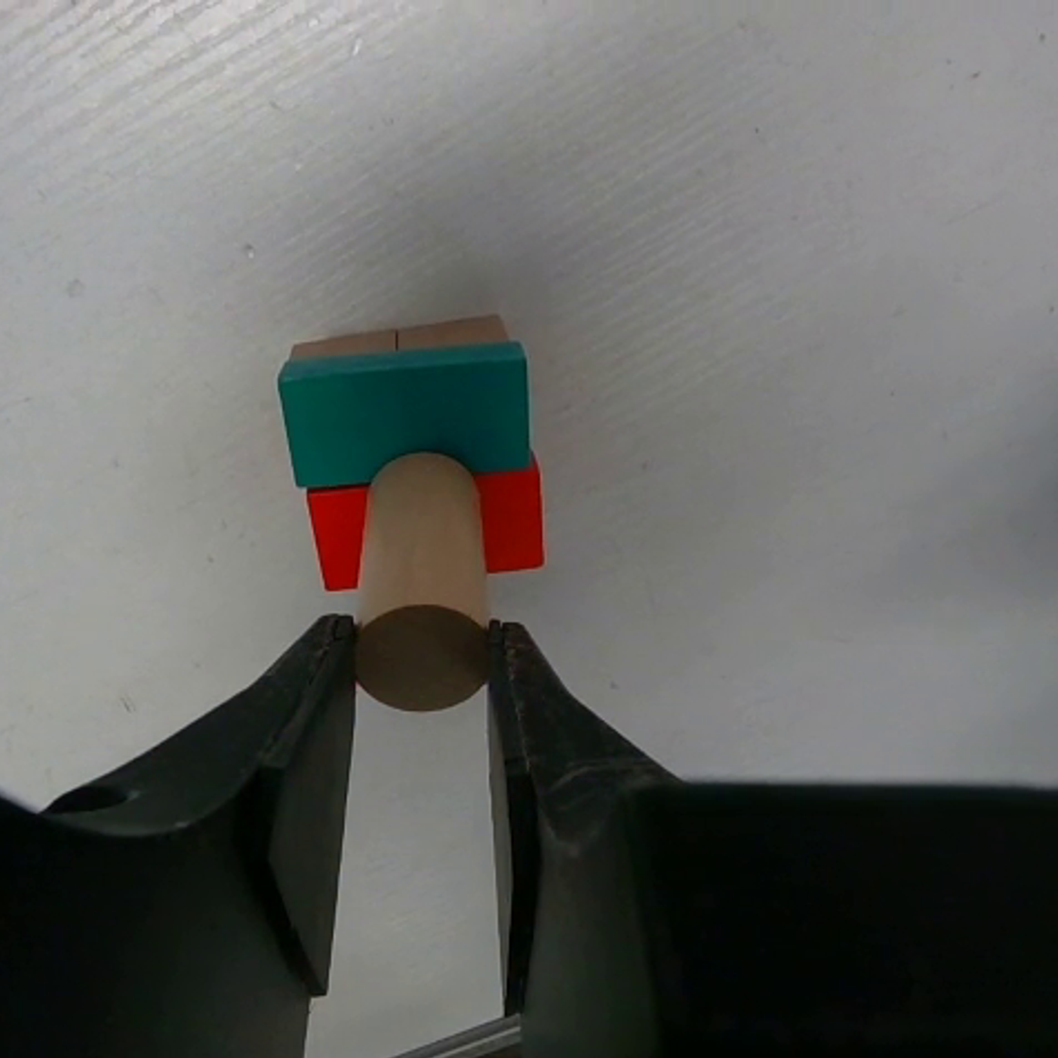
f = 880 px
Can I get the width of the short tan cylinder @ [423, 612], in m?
Something like 0.021 meters.
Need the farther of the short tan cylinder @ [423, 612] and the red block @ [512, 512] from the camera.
the red block
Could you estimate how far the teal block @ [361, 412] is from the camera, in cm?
It's about 17.7 centimeters away.
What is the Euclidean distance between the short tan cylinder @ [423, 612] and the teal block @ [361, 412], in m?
Best guess: 0.055 meters.
